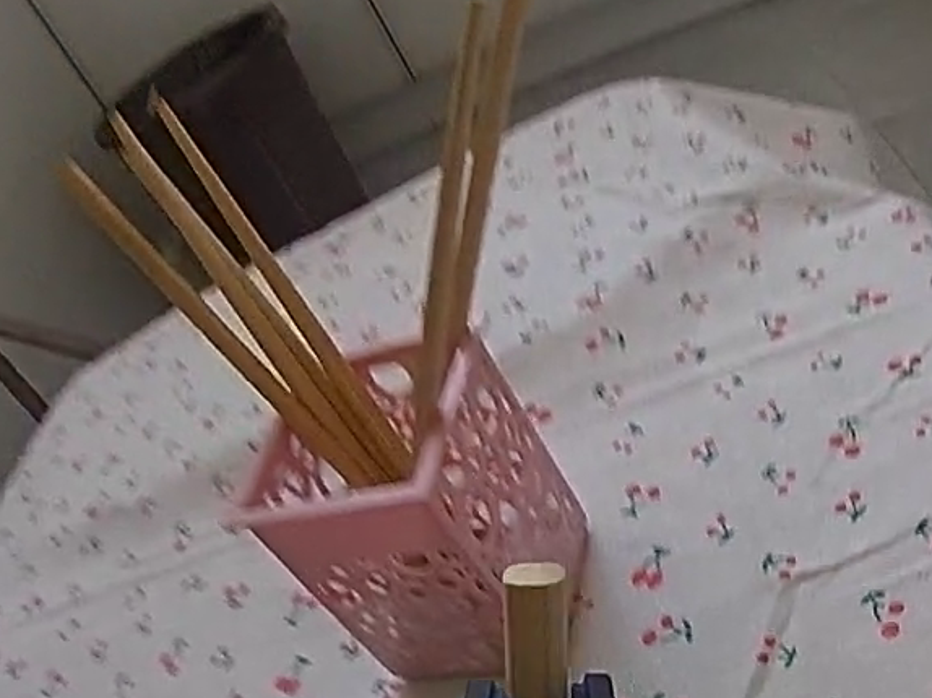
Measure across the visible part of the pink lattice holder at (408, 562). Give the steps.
Real size: about 9.6 cm
Edge pixels: (331, 612), (522, 402)
Apparent size = sqrt((522 - 331)^2 + (612 - 402)^2) = 284 px
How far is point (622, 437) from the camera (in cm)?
40.8
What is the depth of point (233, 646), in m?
0.42
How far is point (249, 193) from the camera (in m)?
1.06
